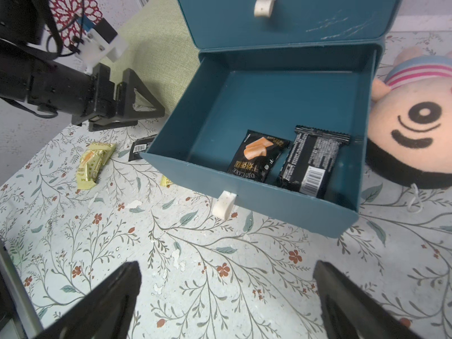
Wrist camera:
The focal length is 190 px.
To line the gripper up with the drawer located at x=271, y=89, it should move 6 cm right and 6 cm up.
To line the gripper up with the black cookie packet located at x=261, y=147, it should move 4 cm right and 1 cm up.
To line the gripper up with the plush toy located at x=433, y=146, it should move 19 cm right and 2 cm up.
The remaining forward travel before the fingers are even with the black cookie packet located at x=261, y=147 is 13 cm.
To be level with the drawer, the gripper must still advance 22 cm.
In this image, the depth of the plush toy is roughly 18 cm.
